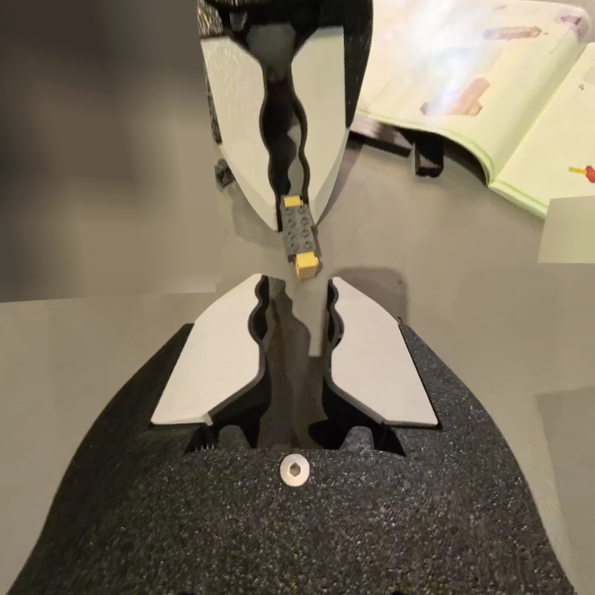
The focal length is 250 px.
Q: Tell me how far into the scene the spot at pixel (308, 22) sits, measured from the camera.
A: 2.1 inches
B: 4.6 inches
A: B: 4.6 inches
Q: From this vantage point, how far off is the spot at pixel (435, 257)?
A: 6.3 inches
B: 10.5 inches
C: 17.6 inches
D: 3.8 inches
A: A: 6.3 inches
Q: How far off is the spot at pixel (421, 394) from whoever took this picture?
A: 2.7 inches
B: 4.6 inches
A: A: 2.7 inches
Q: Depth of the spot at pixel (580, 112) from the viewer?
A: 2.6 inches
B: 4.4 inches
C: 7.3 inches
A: C: 7.3 inches
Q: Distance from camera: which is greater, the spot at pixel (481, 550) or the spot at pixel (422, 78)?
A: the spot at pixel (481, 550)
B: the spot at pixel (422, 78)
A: B: the spot at pixel (422, 78)
